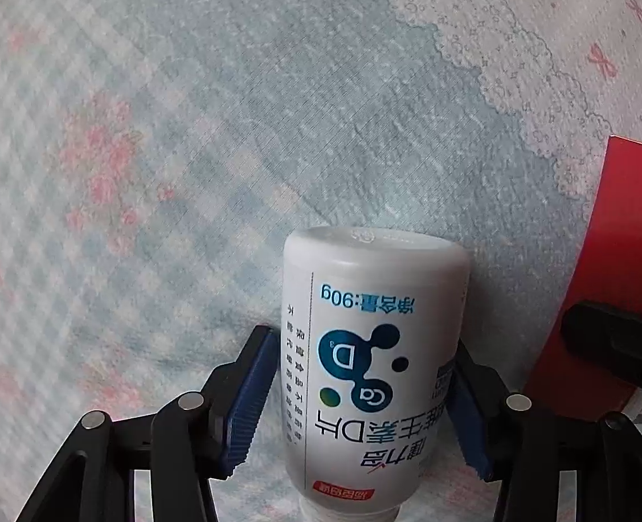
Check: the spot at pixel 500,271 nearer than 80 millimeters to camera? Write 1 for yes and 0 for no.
0

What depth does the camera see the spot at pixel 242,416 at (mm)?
The camera is 82 millimeters from the spot at pixel 242,416.

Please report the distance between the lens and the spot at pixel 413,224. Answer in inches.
Its depth is about 4.7 inches.

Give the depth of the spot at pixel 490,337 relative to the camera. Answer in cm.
Looks like 12.5 centimeters.

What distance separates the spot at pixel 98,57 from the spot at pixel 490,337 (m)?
Around 0.203 meters.

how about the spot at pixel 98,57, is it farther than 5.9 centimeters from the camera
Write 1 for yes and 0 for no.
1

